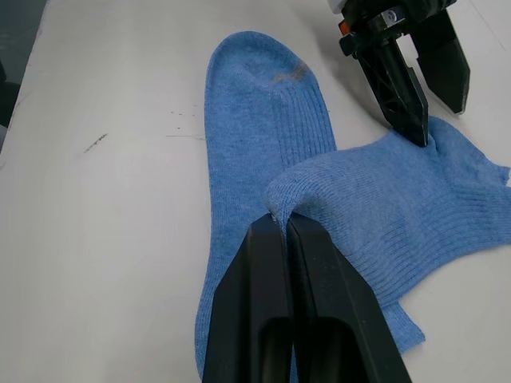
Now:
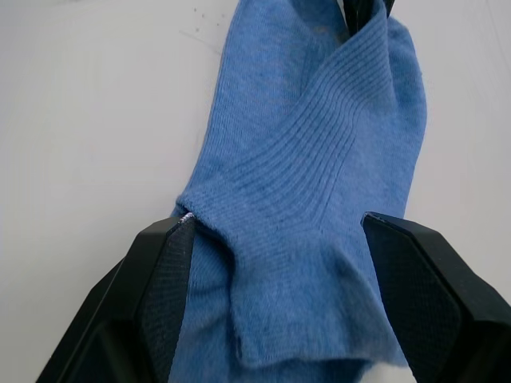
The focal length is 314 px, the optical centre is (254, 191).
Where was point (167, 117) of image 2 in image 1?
[179, 208]
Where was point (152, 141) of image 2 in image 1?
[174, 231]
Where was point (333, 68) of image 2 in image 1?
[296, 110]
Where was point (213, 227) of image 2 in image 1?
moved
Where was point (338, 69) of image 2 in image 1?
[301, 109]
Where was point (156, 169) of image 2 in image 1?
[184, 252]
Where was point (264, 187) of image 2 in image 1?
hidden
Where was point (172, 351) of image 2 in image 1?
on the gripper
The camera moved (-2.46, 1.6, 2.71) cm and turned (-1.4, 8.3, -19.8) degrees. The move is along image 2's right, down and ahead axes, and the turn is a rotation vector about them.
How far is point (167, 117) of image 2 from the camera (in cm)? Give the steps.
In image 1: (179, 208)
Lens distortion: small
Corrected for the turn = (179, 208) rotated by (1.4, -8.3, 19.8) degrees = (130, 165)
Parallax in y = 165 - 117 = 48 px
Pixels from centre = 165 - 191 = -26 px
Depth = (focal length * move down - pixels from centre * move ahead) / parallax = (314 * 1.6 - (-26) * 2.71) / 48 = (502.4 - (-70.46)) / 48 = 572.86 / 48 = 11.9 cm
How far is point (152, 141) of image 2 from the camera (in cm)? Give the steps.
In image 1: (174, 231)
Lens distortion: small
Corrected for the turn = (174, 231) rotated by (1.4, -8.3, 19.8) degrees = (116, 186)
Parallax in y = 186 - 141 = 45 px
Pixels from centre = 186 - 191 = -5 px
Depth = (focal length * move down - pixels from centre * move ahead) / parallax = (314 * 1.6 - (-5) * 2.71) / 45 = (502.4 - (-13.55)) / 45 = 515.95 / 45 = 11.5 cm
